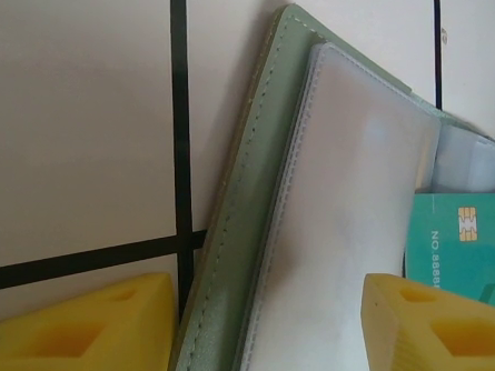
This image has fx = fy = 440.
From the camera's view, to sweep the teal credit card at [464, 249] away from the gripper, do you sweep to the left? no
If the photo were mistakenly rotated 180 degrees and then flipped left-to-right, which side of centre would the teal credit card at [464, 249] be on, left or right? right
